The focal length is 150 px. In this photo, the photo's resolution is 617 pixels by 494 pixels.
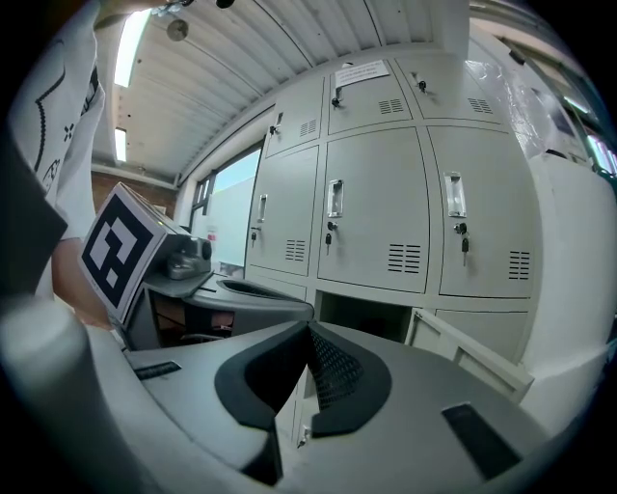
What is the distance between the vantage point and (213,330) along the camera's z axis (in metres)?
0.082

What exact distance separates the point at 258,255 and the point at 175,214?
13.112 ft

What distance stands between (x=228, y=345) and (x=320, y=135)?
555 millimetres

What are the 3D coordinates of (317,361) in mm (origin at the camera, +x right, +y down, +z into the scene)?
(6, 80, 86)

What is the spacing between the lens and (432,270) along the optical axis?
24.7cm

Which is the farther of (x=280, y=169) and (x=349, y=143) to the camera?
(x=280, y=169)

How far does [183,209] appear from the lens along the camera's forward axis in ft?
8.774

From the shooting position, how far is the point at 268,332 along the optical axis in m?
0.088

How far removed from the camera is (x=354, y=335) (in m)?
0.085

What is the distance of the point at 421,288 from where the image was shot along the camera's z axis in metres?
0.255

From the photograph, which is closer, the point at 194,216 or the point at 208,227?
the point at 208,227

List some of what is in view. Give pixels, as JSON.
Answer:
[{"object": "open door", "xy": [468, 356]}]

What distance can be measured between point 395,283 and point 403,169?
0.265 m

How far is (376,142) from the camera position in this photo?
1.059 feet

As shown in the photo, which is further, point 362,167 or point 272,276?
point 272,276

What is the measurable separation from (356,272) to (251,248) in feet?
1.285

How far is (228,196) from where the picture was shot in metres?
2.067

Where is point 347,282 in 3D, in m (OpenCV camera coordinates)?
(0.095, 0.087, 0.341)
